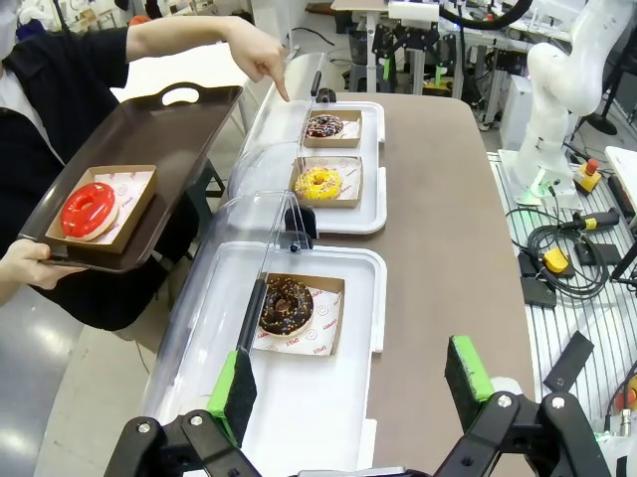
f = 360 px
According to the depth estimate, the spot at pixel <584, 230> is seventy-seven centimetres from the camera.
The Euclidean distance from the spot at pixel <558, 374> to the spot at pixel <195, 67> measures one hundred fifty-one centimetres.
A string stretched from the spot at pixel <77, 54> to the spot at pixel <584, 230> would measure one hundred twenty centimetres.
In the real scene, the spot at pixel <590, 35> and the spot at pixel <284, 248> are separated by seventy-seven centimetres, point to point.
